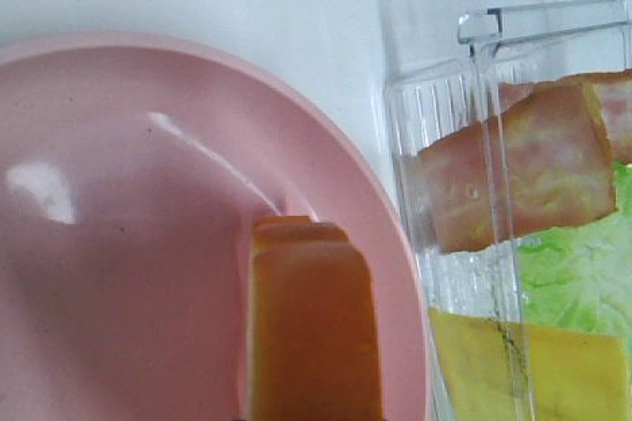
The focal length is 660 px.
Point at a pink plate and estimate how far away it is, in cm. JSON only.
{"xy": [69, 182], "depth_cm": 17.3}
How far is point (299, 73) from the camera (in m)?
0.239
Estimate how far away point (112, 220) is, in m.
0.183
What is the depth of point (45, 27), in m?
0.176
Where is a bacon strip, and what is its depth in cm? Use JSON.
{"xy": [558, 151], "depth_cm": 21.8}
